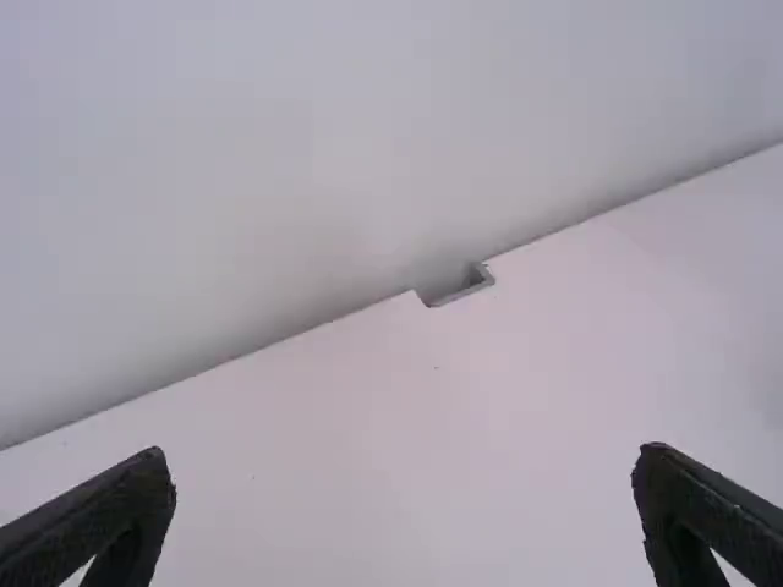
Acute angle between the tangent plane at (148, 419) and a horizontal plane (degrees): 0
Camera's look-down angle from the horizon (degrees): 43
